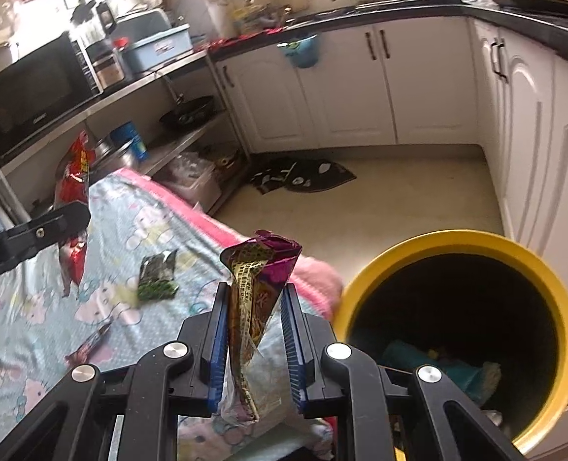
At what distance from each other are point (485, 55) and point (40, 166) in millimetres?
1823

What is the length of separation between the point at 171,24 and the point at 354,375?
1.896 meters

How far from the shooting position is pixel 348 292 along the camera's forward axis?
0.305 m

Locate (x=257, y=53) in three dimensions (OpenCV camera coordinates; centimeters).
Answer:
(-11.0, -85.0, 127.5)

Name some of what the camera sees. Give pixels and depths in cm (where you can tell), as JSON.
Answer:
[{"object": "dark mat", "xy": [301, 176], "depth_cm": 153.5}, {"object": "small dark red wrapper", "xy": [89, 346], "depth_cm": 26.4}, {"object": "yellow-rimmed trash bin", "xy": [564, 314]}]

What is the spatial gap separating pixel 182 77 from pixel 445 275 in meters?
1.683

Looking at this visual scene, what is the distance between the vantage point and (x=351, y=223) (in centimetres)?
118.9

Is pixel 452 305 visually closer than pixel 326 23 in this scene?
Yes

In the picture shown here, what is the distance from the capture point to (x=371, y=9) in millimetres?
1013

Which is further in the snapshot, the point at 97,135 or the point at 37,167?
the point at 97,135

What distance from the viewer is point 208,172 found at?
1.360 m

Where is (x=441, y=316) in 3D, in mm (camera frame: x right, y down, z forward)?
(221, 120, 368)

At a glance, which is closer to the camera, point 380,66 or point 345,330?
point 345,330

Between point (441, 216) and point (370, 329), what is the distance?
2.944 feet

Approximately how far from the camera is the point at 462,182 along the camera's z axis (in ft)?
3.758

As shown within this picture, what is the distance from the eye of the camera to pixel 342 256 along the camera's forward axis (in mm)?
1078

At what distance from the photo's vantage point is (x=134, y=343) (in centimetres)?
27.3

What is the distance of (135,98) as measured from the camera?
1.399m
